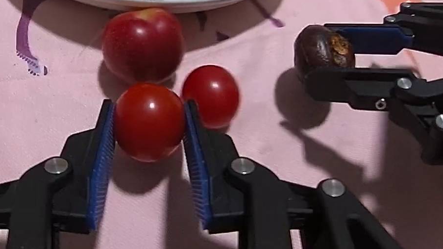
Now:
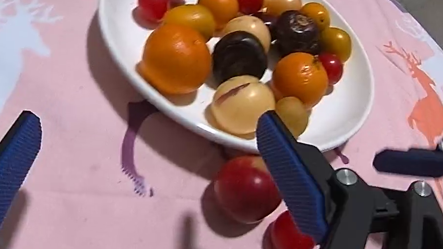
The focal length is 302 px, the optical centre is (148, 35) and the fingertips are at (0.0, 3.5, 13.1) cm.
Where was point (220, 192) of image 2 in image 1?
[105, 54]
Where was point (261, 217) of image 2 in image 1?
[160, 76]
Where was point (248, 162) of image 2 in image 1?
[131, 15]
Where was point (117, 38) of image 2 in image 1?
out of view
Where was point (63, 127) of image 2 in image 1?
out of view
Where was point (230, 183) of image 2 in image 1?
[112, 40]
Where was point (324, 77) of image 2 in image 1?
out of view
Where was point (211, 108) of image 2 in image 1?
out of view
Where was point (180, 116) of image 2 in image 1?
out of view
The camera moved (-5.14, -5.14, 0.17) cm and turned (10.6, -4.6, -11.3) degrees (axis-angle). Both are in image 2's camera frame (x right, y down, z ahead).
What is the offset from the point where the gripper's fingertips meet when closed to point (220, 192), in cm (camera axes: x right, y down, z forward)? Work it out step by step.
Match in image 1: (105, 54)
Lens distortion: too large to triangulate
Depth by eye ~ 14.1 cm
Right of the camera ~ 3.8 cm
Down from the camera ~ 8.3 cm
Offset = (right, down, depth) - fingertips = (3.8, 8.3, 14.1) - (0.0, 3.5, 13.1) = (3.8, 4.8, 1.0) cm
If I closed now, would that point be between the fingertips? no
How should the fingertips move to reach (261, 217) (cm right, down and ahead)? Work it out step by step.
Match in image 1: (160, 76)
Lens distortion: too large to triangulate
Depth by eye ~ 12.9 cm
Right of the camera ~ 5.9 cm
Down from the camera ~ 9.5 cm
Offset = (right, down, depth) - fingertips = (5.9, 9.5, 12.9) - (0.0, 3.5, 13.1) = (5.9, 6.0, -0.2) cm
If I closed now, would that point be between the fingertips? no
